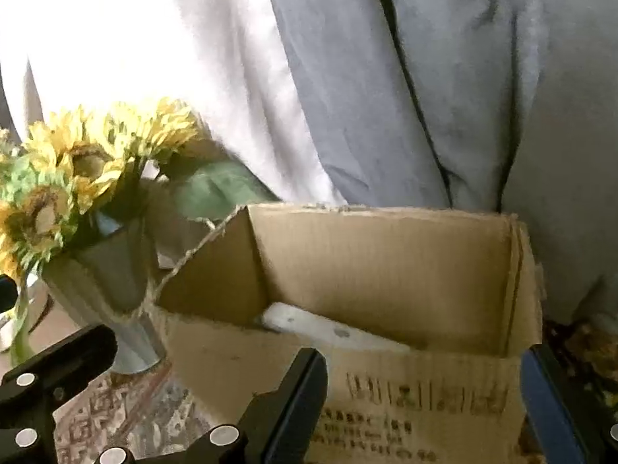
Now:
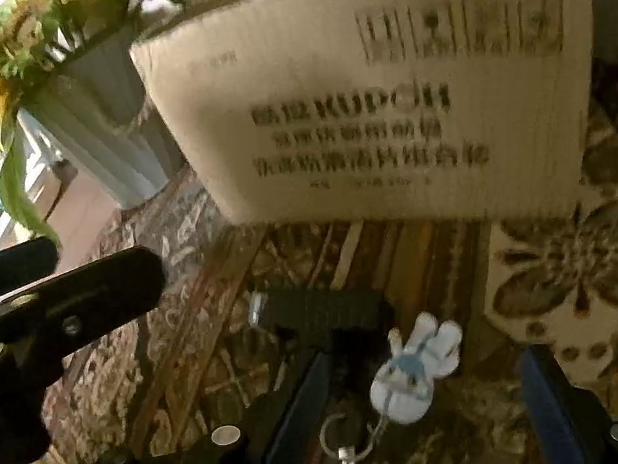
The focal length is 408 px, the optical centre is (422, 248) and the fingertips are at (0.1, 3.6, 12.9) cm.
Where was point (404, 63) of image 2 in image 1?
[380, 405]
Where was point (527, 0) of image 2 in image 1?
[480, 389]
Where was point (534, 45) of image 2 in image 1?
[481, 410]
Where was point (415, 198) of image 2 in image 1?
out of view
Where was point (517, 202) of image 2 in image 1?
out of view
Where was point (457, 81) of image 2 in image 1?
[418, 421]
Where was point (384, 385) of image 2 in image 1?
out of view
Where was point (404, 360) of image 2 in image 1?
out of view
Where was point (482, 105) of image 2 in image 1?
[436, 435]
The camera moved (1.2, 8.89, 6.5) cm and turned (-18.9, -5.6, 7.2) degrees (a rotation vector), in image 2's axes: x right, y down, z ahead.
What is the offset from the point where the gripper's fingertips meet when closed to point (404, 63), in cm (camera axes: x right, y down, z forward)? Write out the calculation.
Match in image 1: (380, 405)
Lens distortion: too large to triangulate
Estimated depth ≈ 15.4 cm
Right of the camera ≈ -0.7 cm
Down from the camera ≈ -7.6 cm
Offset = (right, down, depth) - fingertips = (-0.7, -7.6, 15.4) - (0.1, 3.6, 12.9) = (-0.8, -11.2, 2.5) cm
Between the fingers? no
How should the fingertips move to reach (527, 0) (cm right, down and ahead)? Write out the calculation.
Match in image 1: (480, 389)
Lens distortion: too large to triangulate
Estimated depth ≈ 12.5 cm
Right of the camera ≈ 3.8 cm
Down from the camera ≈ -9.0 cm
Offset = (right, down, depth) - fingertips = (3.8, -9.0, 12.5) - (0.1, 3.6, 12.9) = (3.7, -12.6, -0.4) cm
Between the fingers? no
